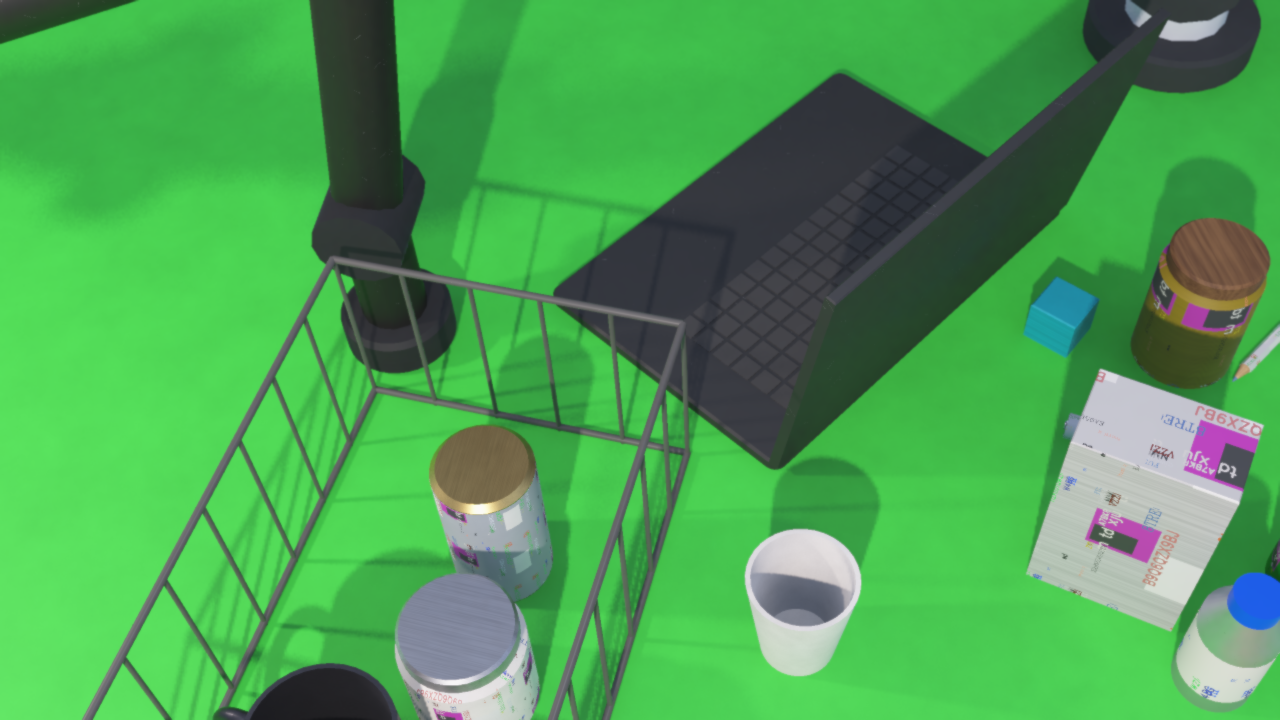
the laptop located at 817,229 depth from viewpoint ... 113.5 cm
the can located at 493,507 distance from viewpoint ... 86.5 cm
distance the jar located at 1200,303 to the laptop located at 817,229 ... 29.8 cm
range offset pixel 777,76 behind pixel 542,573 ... 31.2 cm
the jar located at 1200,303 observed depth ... 96.6 cm
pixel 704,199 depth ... 116.2 cm
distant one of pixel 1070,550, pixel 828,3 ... Pixel 828,3
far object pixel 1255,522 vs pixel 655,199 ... Pixel 655,199
